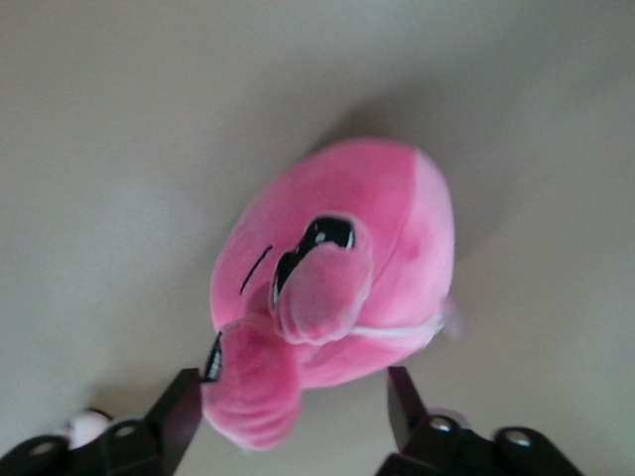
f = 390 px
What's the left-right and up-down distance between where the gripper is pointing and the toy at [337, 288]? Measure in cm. Right: 1.9 cm, up: 3.6 cm
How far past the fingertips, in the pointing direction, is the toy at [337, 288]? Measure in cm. Approx. 1.6 cm
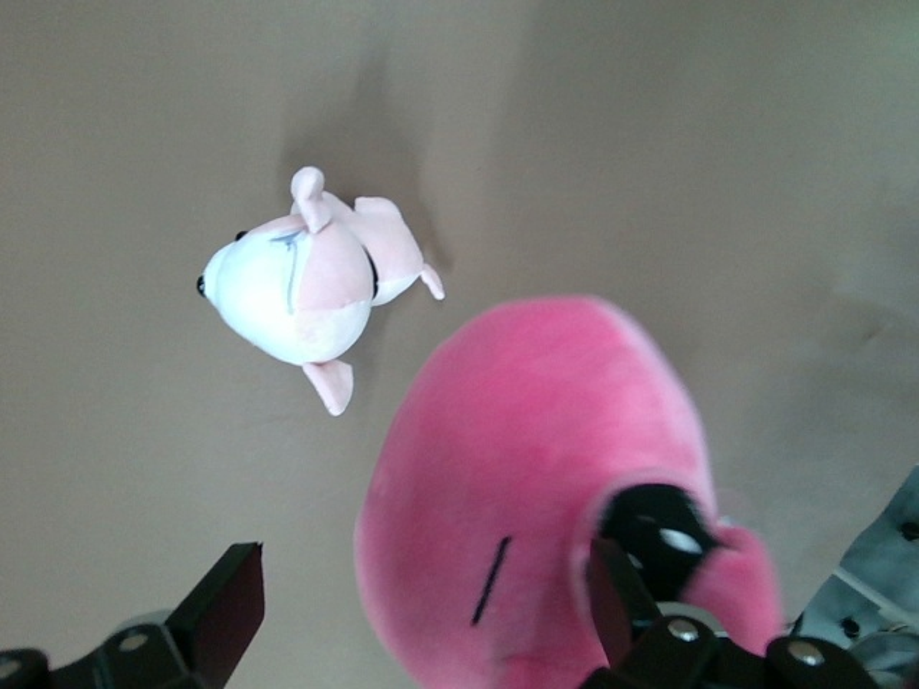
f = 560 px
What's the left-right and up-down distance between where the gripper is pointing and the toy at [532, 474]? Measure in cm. Right: 3.0 cm, up: 2.4 cm
